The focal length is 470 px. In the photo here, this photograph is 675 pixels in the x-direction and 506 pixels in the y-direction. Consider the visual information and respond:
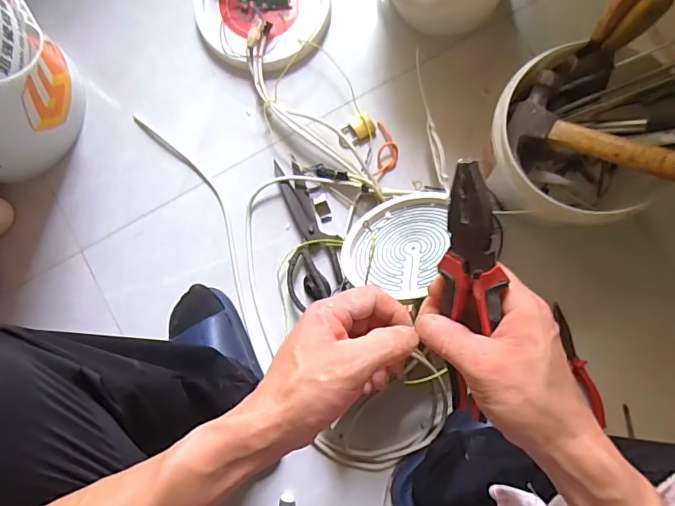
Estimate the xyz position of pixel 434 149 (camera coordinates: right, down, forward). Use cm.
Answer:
(14.5, -15.6, 71.6)

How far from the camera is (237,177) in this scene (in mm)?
763

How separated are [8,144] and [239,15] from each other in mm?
407

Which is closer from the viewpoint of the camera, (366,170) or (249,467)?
(249,467)

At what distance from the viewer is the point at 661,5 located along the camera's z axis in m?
0.509

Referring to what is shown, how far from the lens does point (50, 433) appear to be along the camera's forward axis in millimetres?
305

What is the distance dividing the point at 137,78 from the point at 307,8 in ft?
1.014

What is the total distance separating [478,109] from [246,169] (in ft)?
1.254

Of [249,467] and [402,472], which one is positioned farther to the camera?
[402,472]

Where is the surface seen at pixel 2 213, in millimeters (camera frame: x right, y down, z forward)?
(-564, -67, 776)

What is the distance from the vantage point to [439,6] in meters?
0.678

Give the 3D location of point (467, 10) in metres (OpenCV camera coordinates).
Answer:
(0.188, -0.352, 0.692)

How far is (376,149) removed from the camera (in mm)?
755

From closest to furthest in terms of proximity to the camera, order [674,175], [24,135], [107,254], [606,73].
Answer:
[674,175] → [606,73] → [24,135] → [107,254]

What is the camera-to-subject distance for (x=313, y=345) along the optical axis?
0.311 m

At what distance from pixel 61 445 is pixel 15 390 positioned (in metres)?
0.048

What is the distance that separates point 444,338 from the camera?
0.321 meters

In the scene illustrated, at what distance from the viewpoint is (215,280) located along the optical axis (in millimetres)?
757

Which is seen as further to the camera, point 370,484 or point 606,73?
point 370,484

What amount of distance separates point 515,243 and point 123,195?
63.6 cm

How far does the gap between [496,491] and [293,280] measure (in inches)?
15.64

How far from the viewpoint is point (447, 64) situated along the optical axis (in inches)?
30.67

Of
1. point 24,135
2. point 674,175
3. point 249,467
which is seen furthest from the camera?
point 24,135
